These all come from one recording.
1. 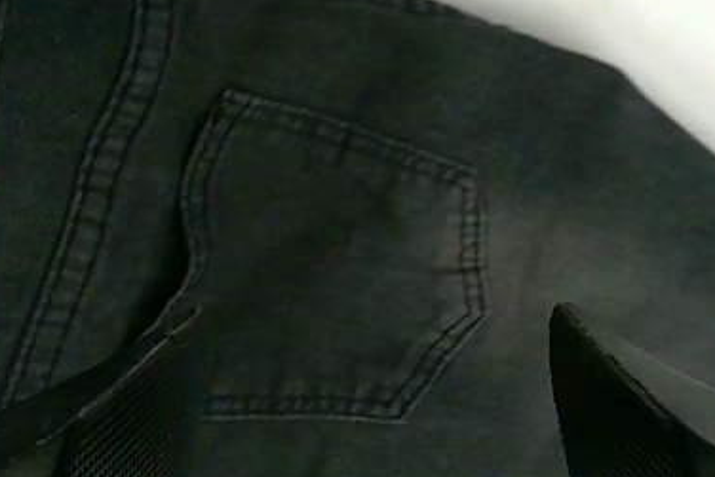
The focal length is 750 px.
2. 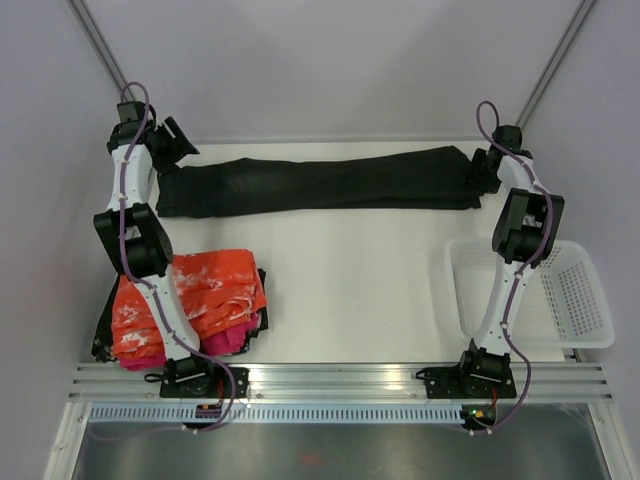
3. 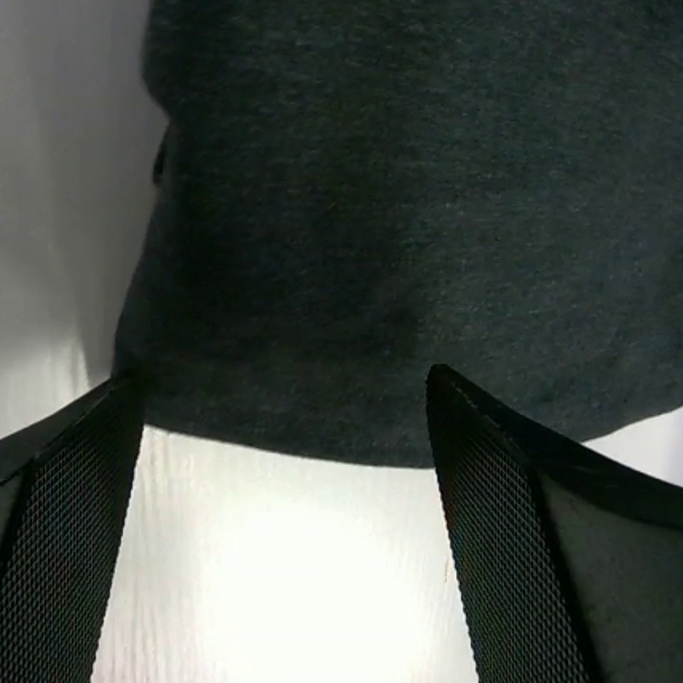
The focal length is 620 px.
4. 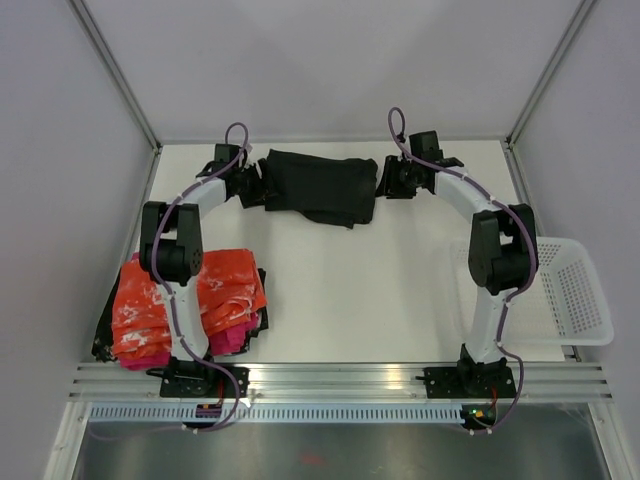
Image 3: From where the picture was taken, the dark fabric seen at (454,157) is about 171 millimetres away.
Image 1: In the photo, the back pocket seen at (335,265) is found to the left of the gripper.
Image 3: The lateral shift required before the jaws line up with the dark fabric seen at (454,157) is 49 millimetres to the right.
